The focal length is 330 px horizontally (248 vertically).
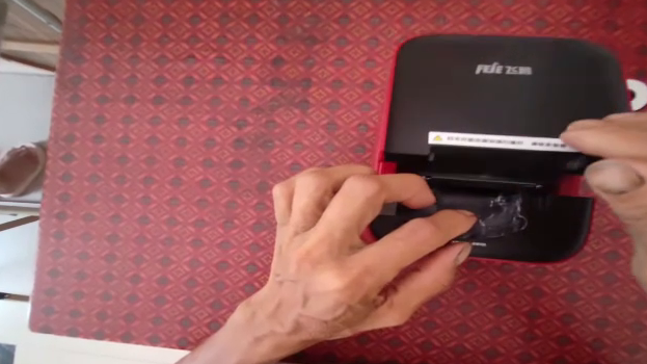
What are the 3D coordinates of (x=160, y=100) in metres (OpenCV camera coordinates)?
(-0.151, -0.095, 0.337)

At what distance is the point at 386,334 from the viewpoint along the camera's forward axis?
0.263 m

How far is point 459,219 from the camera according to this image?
0.165 metres

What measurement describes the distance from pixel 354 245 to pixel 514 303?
213 mm

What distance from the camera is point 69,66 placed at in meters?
0.354

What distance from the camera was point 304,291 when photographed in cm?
15.2

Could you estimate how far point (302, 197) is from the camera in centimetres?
15.6

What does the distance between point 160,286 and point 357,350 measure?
7.80 inches

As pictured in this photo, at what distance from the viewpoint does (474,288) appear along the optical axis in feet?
0.891

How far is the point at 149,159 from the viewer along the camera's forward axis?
1.065ft

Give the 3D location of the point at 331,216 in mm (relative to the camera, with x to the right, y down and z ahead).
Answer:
(4, 21, 148)

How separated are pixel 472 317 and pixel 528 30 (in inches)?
12.85

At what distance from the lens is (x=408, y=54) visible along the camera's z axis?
0.709 ft

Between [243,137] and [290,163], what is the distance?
0.053 meters

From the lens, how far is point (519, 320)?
263 millimetres

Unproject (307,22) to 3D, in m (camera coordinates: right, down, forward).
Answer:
(-0.014, -0.180, 0.345)

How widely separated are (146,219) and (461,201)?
0.274m
